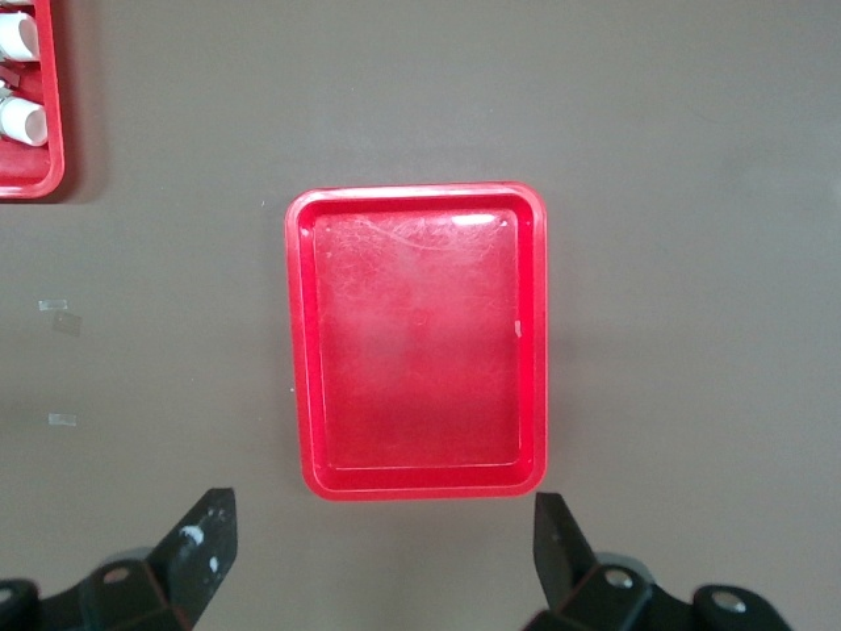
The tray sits 0.561 metres from the camera.
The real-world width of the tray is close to 0.270 metres.
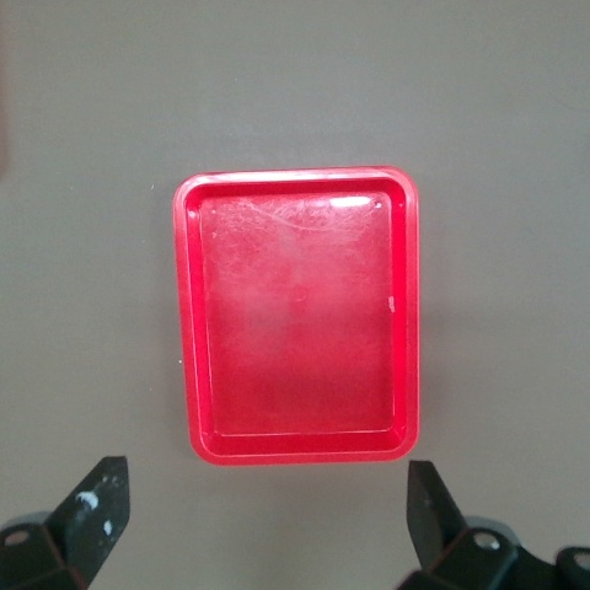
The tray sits 0.560 metres from the camera.
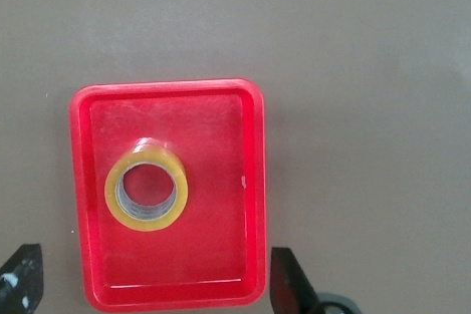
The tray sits 0.573 metres from the camera.
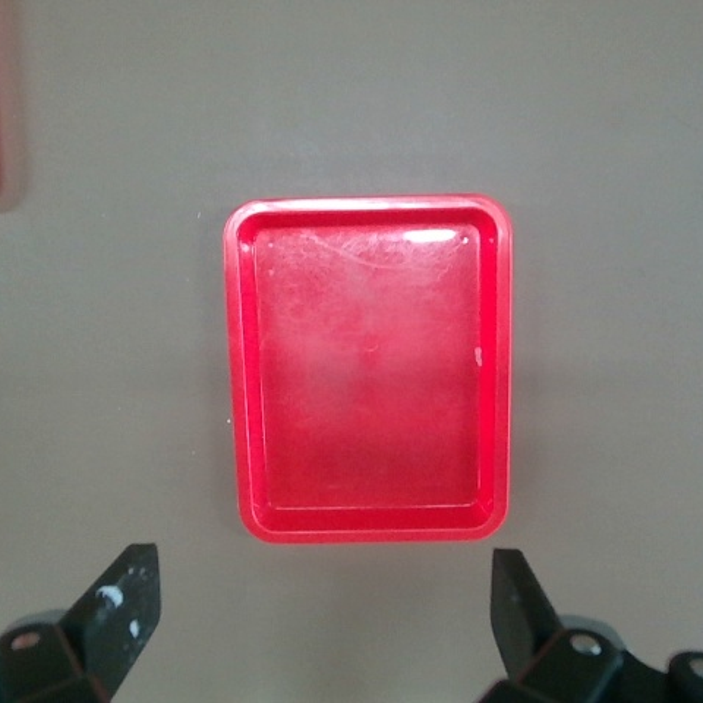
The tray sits 0.567 metres from the camera.
